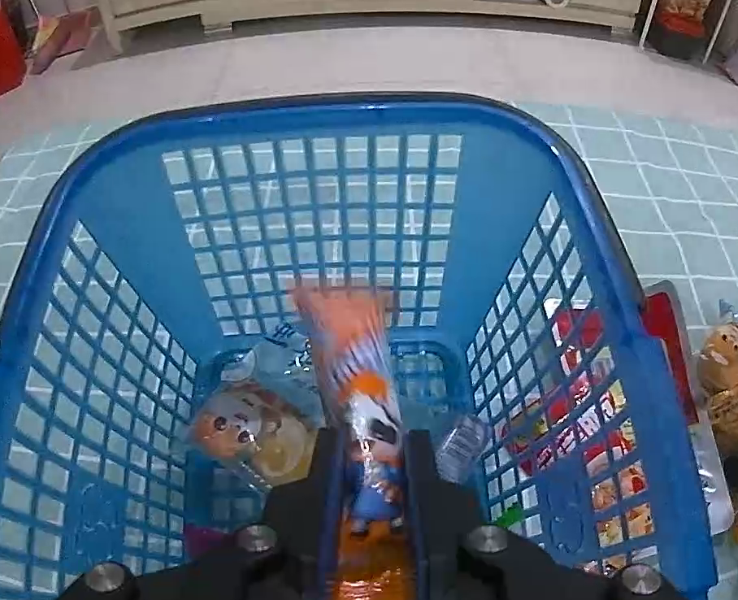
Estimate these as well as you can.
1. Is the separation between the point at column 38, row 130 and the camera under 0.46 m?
no
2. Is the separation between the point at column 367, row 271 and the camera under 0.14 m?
no
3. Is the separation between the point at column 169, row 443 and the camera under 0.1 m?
no
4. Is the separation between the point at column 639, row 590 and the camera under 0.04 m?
no
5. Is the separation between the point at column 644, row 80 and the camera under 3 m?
yes
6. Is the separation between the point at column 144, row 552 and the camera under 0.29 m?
yes
